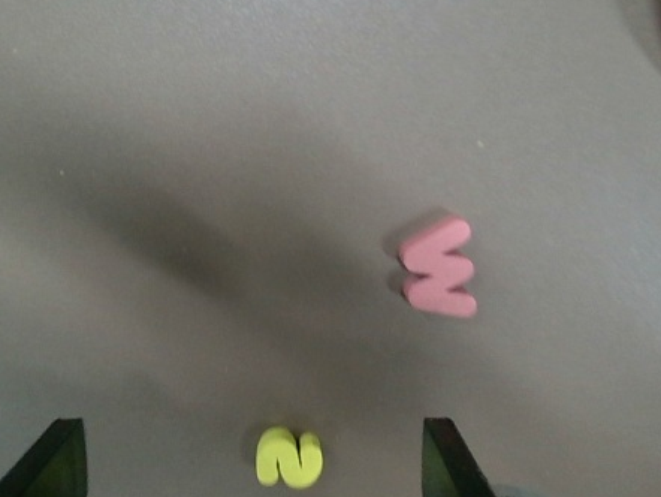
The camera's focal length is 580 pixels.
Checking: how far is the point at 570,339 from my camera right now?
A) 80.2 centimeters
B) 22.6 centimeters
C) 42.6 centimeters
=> B) 22.6 centimeters
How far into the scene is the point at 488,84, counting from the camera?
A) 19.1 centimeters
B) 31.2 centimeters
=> A) 19.1 centimeters
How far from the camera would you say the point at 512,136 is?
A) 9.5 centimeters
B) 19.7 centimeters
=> B) 19.7 centimeters
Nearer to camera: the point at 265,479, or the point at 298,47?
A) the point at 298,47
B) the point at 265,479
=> A) the point at 298,47
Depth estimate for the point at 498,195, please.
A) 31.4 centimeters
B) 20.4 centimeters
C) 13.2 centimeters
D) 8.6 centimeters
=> B) 20.4 centimeters
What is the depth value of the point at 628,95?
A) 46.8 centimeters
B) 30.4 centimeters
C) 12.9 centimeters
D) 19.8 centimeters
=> D) 19.8 centimeters
